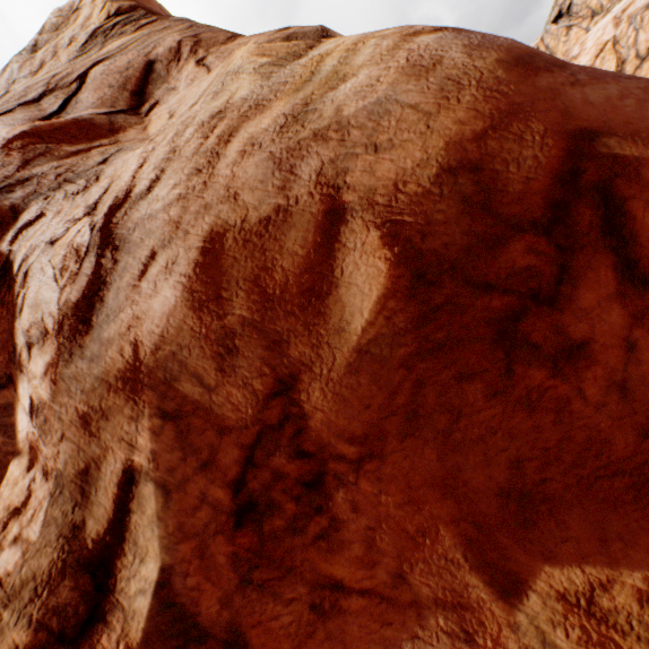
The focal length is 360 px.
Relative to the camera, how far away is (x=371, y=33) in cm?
478

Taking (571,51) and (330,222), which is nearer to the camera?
(330,222)

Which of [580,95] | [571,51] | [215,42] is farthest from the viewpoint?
[571,51]

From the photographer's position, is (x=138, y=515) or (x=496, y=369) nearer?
(x=496, y=369)

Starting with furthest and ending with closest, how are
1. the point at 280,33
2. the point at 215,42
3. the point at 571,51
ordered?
the point at 571,51 > the point at 215,42 > the point at 280,33

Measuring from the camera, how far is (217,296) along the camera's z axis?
3.70 meters

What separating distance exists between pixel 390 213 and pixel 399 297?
2.55 feet

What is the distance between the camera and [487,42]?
3.84 m

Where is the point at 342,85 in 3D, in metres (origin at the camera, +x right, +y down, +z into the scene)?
(0.19, -2.65, 3.91)

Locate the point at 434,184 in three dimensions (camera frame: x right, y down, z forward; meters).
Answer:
(0.98, -1.25, 3.18)

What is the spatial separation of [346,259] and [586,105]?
8.56 ft

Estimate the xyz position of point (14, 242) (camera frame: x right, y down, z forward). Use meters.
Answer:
(-4.67, -1.24, 5.41)

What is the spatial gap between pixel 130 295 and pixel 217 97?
10.2 ft

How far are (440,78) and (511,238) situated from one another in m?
1.76

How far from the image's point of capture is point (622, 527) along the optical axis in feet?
10.5

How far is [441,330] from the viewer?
320cm

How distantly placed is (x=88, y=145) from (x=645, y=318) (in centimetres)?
915

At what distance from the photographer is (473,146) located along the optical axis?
3145mm

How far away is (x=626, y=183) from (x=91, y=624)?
6485mm

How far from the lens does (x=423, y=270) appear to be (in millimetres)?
3195

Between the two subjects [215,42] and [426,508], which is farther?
[215,42]

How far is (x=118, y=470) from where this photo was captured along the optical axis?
13.3 ft

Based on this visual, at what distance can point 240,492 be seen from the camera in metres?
3.73
